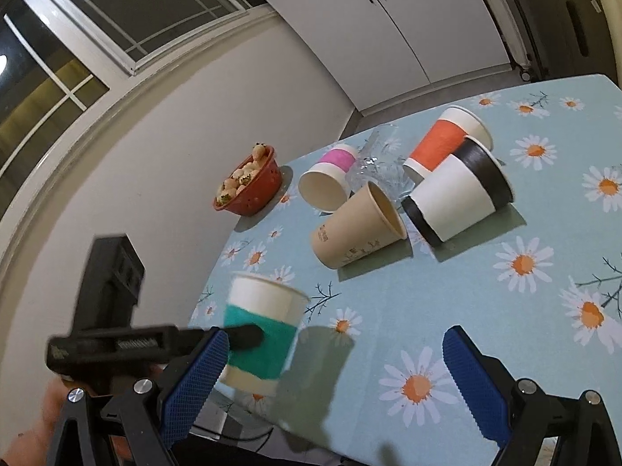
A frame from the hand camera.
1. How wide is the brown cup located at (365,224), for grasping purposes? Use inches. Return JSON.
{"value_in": 2}
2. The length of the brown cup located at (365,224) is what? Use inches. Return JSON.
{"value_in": 4}
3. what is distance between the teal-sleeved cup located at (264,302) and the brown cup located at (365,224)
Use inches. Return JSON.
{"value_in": 5}
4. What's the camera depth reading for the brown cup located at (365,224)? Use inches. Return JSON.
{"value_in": 10}
